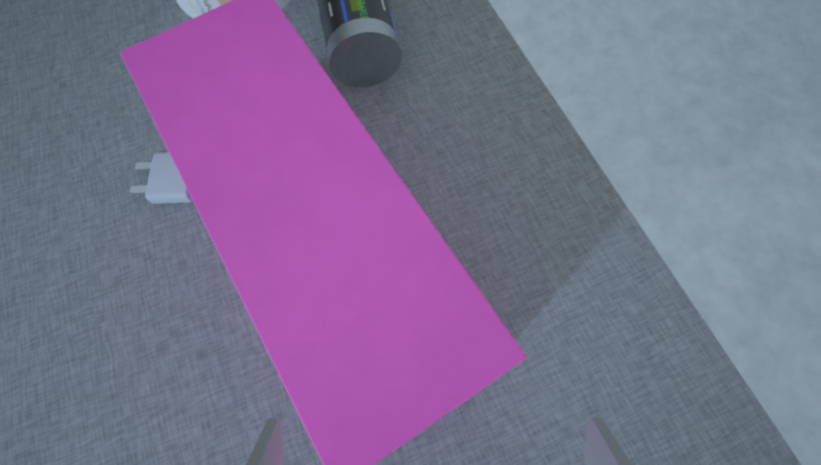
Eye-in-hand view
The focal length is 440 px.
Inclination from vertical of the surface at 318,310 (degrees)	90
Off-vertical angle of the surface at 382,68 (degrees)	0
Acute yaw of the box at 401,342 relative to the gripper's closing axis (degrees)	58
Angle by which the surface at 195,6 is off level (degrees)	89
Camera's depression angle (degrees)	69
